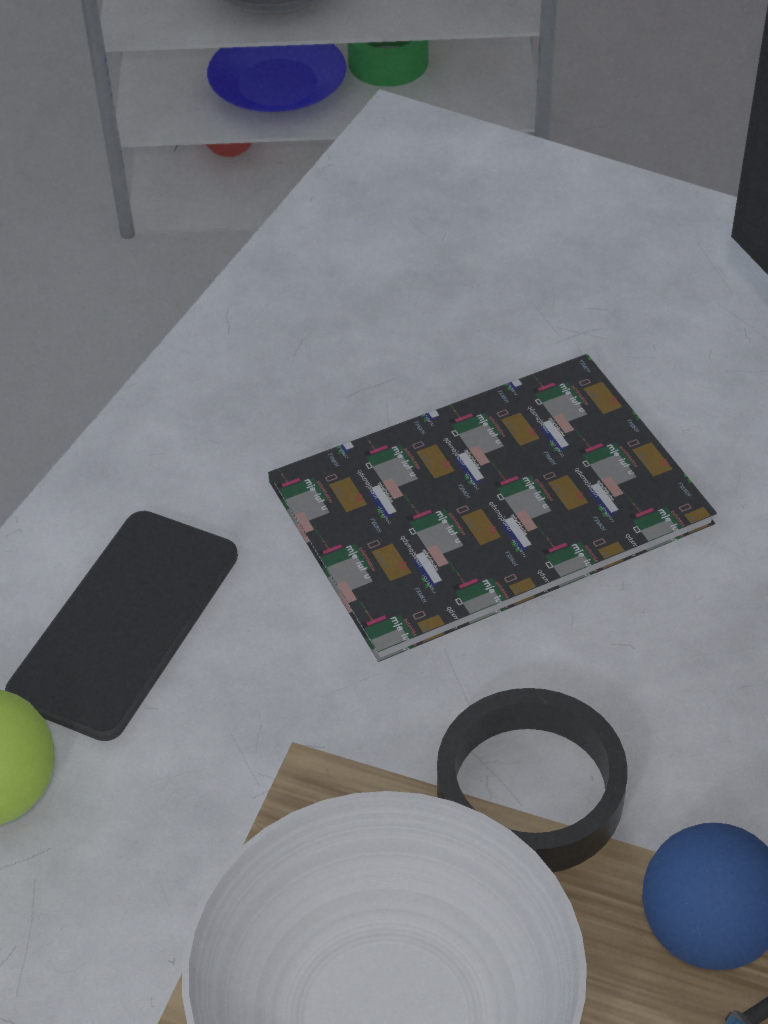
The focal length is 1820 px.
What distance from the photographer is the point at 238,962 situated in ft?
2.738

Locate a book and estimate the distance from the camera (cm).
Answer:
(487,504), 103.3 cm

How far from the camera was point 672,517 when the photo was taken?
40.31 inches

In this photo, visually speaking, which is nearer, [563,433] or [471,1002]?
[471,1002]

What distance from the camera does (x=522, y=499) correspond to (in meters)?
1.035

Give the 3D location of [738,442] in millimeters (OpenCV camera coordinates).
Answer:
(209, -41, 1074)

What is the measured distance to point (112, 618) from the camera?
988 millimetres

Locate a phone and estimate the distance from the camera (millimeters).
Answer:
(123,624), 985 millimeters

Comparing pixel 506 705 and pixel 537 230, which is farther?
pixel 537 230

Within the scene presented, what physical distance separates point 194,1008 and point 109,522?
336mm

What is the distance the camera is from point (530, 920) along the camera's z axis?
83.8 centimetres

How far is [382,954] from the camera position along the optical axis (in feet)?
2.816

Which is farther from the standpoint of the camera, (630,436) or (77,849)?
(630,436)

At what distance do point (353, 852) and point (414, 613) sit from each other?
0.162m

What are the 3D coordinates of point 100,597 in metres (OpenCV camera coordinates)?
(-0.155, 0.047, 0.997)

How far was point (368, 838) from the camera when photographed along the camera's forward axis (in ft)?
2.838

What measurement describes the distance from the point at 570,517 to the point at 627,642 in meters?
0.085

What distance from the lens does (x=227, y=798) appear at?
921 mm

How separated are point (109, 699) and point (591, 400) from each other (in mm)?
340
